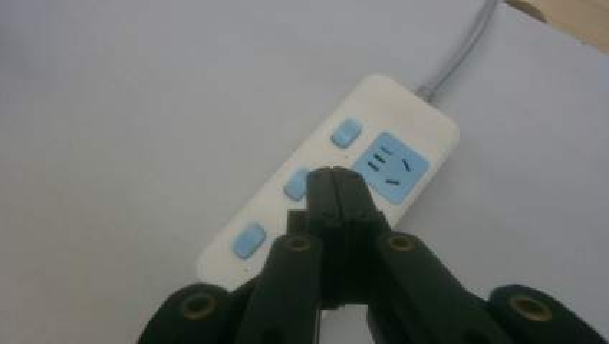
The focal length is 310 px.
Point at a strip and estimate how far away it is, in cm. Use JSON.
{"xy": [391, 108], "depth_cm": 19.6}
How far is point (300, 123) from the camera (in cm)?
22.5
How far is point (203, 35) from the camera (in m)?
0.250
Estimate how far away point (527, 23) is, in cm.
25.2
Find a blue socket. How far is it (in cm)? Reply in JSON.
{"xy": [391, 164], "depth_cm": 18.3}
